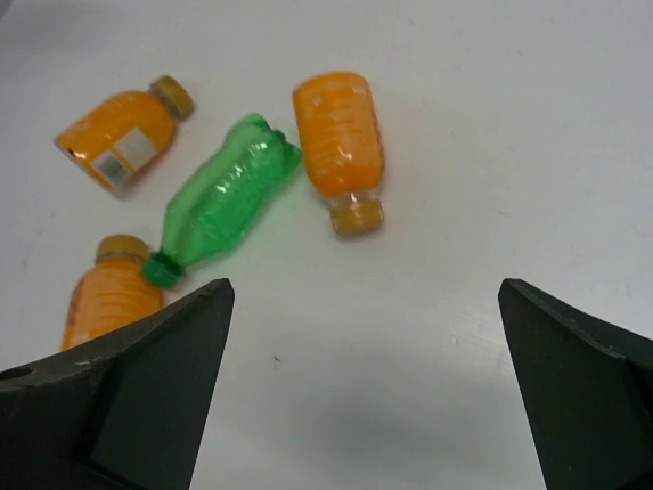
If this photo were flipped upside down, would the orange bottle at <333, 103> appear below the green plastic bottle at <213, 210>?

Yes

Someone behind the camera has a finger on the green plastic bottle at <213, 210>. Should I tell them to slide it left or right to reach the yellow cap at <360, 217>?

Right

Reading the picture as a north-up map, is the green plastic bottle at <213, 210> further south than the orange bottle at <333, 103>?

Yes

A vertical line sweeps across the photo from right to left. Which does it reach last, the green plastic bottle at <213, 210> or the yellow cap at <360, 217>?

The green plastic bottle

